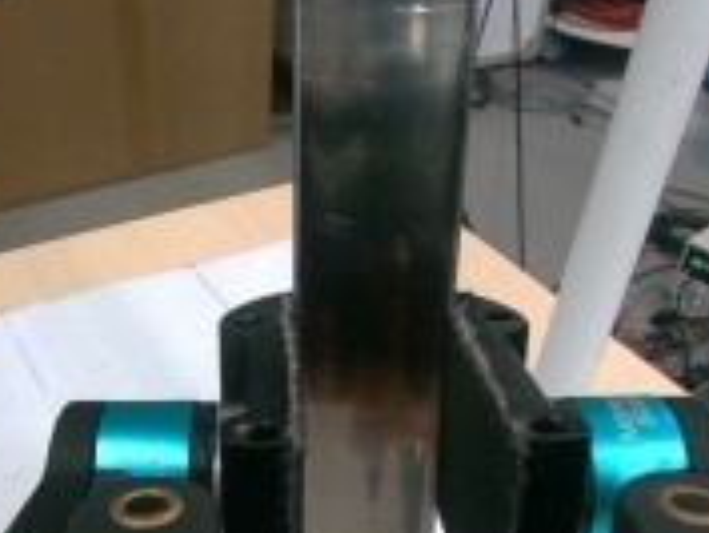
Prompt: For this image, is the camera closer to the spot at pixel (682, 62) or not, when compared with the spot at pixel (30, 322)? Answer yes or no.
Response: Yes.

Prompt: What's the distance from my viewpoint to the spot at pixel (582, 498)?
Response: ~7.5 cm.

Prompt: Not the pixel distance, the real one: how far is the spot at pixel (214, 14) from the spot at pixel (698, 106)?
Response: ~157.0 cm.

Prompt: In this photo, does the spot at pixel (562, 494) lie less than 6 cm from the point the shot was taken from? Answer yes or no.
Response: No.

Prompt: Depth check: which is nearer the camera, the spot at pixel (214, 14) or the spot at pixel (698, 106)?
Response: The spot at pixel (214, 14).

Prompt: how far is it the spot at pixel (582, 498) to the spot at pixel (30, 322)
Response: ~49.9 cm.

Prompt: What's the depth of the spot at pixel (394, 78) in this frame?
Response: ~7.2 cm.

